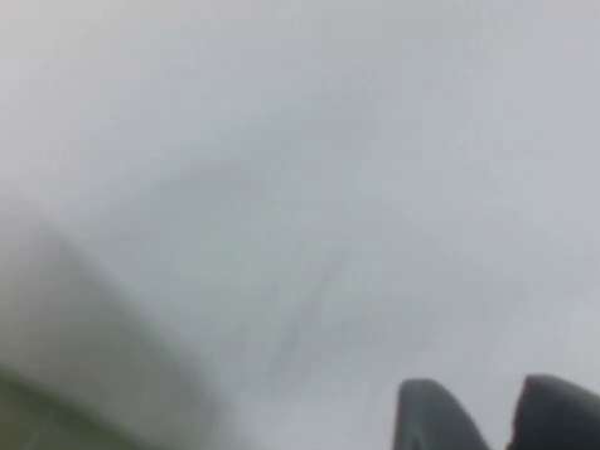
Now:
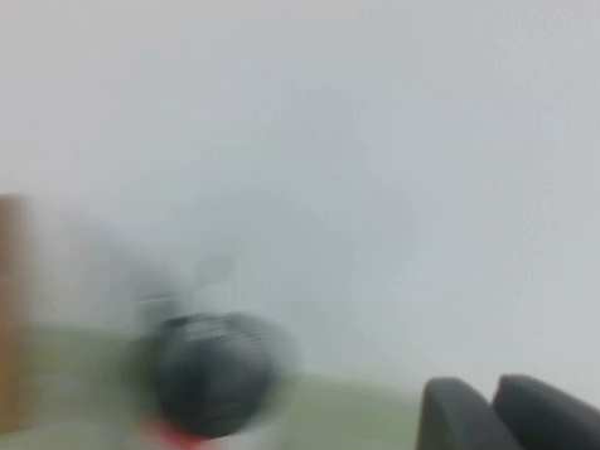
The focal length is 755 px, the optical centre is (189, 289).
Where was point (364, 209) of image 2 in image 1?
out of view
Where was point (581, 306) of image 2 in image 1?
out of view
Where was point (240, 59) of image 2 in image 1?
out of view
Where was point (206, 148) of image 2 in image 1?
[542, 113]
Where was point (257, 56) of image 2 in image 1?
out of view
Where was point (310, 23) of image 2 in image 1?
out of view
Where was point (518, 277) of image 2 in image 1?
out of view
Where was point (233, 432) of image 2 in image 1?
out of view
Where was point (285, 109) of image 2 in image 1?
out of view
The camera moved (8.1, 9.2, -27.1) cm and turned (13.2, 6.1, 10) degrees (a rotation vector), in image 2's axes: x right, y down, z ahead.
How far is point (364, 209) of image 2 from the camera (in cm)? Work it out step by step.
In image 1: out of view, so can't triangulate
Depth by eye ≈ 58.4 cm
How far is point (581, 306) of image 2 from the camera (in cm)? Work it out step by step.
In image 1: out of view, so can't triangulate
Depth by eye ≈ 58.4 cm
